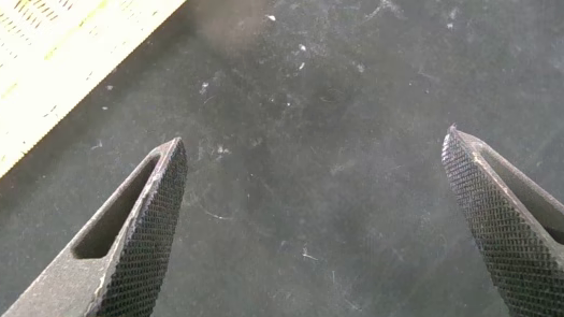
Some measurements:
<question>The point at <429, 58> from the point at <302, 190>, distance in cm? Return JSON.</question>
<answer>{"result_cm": 15}</answer>
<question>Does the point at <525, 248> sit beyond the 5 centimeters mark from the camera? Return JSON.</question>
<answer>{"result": true}</answer>
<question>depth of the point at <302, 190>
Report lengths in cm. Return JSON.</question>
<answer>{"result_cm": 27}</answer>
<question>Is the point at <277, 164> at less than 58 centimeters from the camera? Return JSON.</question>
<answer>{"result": true}</answer>
